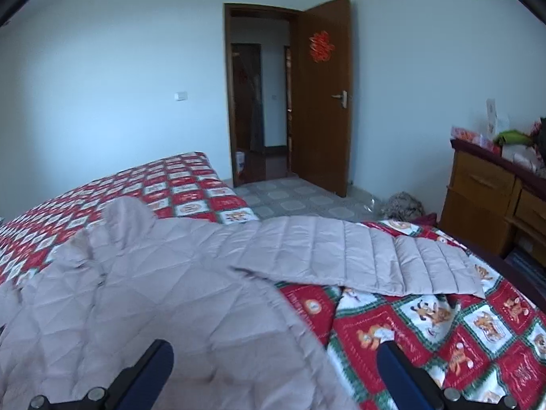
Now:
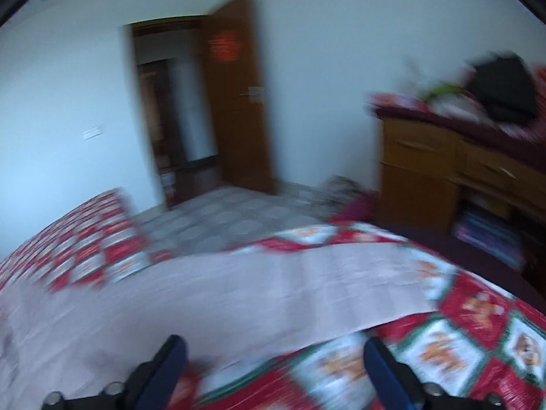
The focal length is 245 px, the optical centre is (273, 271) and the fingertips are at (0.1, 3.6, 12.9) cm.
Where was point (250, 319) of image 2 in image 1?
[367, 269]
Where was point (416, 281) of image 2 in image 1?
[475, 276]
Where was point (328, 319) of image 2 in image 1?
[418, 281]
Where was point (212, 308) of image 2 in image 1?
[341, 256]
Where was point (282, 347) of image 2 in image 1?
[390, 291]
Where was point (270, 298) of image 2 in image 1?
[379, 259]
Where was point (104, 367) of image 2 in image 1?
[246, 277]
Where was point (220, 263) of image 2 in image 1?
[341, 227]
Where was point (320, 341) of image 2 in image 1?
[414, 293]
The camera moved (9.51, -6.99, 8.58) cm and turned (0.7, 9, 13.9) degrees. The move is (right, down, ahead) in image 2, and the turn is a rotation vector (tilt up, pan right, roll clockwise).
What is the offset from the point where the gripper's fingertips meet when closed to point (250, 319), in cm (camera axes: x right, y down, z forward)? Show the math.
In image 1: (367, 269)
Lens distortion: too large to triangulate
Estimated depth ≈ 23.1 cm
Right of the camera ≈ -2.2 cm
Down from the camera ≈ 4.7 cm
From the fingertips = (right, down, depth) − fingertips = (-2.2, 4.7, 23.1) − (0.1, 3.6, 12.9) = (-2.3, 1.1, 10.2) cm
Between the fingers? no
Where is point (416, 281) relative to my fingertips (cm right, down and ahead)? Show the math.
In image 1: (475, 276)
Lens distortion: too large to triangulate
Estimated depth ≈ 24.4 cm
Right of the camera ≈ 16.2 cm
Down from the camera ≈ 1.2 cm
From the fingertips = (right, down, depth) − fingertips = (16.2, 1.2, 24.4) − (0.1, 3.6, 12.9) = (16.1, -2.4, 11.5) cm
Between the fingers? no
